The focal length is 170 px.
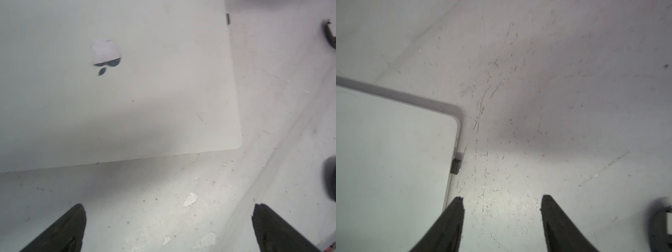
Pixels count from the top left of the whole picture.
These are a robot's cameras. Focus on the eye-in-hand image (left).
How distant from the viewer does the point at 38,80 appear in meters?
0.166

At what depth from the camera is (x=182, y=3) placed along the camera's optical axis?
210 millimetres

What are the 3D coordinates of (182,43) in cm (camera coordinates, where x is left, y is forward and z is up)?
(-1.8, 19.9, 9.3)

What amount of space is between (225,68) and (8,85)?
0.756 feet

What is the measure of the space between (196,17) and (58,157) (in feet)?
0.703

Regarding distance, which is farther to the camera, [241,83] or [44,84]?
[241,83]

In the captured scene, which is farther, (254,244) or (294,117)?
(294,117)

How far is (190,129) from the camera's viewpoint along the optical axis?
188 mm

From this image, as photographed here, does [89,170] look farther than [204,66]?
No

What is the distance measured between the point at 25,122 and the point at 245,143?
239 mm

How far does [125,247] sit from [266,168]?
18.7cm

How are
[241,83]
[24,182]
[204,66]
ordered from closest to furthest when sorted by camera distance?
[24,182] → [204,66] → [241,83]

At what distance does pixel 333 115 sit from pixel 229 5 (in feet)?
0.748

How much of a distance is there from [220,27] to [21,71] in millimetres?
229

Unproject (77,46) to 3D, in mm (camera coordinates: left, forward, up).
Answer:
(94, 176, 78)

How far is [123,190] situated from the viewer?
7.05 inches

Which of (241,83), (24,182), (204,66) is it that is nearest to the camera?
(24,182)

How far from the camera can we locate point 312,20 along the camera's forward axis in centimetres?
27.1

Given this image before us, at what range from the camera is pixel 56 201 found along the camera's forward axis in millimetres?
167

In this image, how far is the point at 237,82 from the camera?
223 millimetres

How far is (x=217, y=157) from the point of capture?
20.4cm

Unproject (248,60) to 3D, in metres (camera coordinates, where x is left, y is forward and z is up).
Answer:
(-0.113, 0.231, 0.086)

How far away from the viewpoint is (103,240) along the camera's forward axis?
0.172 m
